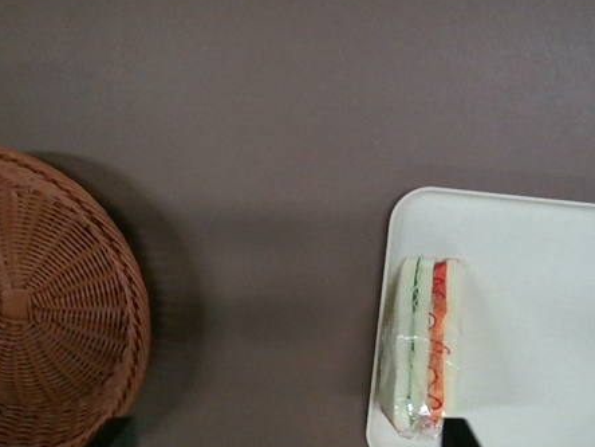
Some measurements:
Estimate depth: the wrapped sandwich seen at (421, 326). Roughly 420 millimeters from the viewpoint.
